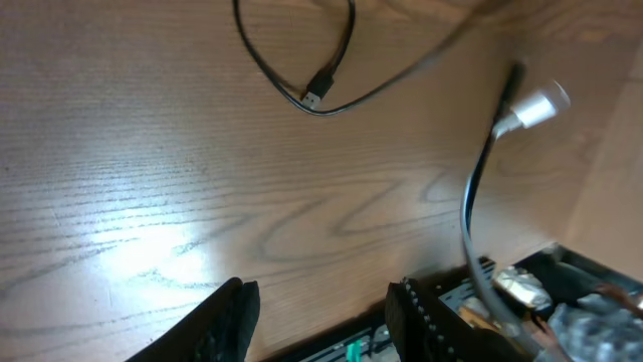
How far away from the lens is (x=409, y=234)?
458mm

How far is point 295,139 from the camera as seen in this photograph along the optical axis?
1.000ft

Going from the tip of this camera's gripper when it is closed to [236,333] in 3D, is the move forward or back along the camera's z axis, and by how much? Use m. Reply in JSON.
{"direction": "back", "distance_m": 0.032}

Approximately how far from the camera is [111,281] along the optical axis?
0.858 ft

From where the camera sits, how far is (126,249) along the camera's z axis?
259 millimetres

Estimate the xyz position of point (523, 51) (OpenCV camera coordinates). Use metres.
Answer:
(0.276, -0.179, 0.446)

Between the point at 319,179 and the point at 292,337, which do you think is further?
the point at 292,337

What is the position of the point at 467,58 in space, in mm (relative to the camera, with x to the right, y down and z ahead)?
(173, -148, 392)

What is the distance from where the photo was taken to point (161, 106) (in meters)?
0.236

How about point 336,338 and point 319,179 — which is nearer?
point 319,179

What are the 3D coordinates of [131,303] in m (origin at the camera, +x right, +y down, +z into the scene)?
(-0.165, 0.104, 0.277)

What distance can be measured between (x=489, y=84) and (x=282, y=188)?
12.42 inches

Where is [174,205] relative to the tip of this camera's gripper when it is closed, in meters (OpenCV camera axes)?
(-0.122, -0.014, 0.172)

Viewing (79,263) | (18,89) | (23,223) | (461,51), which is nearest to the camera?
(18,89)

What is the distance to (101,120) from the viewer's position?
0.720ft

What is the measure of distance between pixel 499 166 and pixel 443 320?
525 millimetres

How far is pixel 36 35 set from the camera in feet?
0.617

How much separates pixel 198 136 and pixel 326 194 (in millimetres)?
146

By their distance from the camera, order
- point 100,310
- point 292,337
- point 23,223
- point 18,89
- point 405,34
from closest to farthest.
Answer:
point 18,89, point 23,223, point 100,310, point 405,34, point 292,337

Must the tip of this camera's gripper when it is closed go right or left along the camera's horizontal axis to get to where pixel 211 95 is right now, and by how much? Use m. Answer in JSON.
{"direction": "left", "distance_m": 0.086}

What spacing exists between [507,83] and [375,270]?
318 mm

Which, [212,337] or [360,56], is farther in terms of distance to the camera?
[360,56]

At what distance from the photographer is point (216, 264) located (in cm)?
30.9

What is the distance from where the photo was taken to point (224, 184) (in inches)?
11.17

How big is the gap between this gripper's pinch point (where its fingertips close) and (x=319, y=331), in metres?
0.373

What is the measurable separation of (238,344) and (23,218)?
0.238 meters

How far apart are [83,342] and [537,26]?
0.623 metres
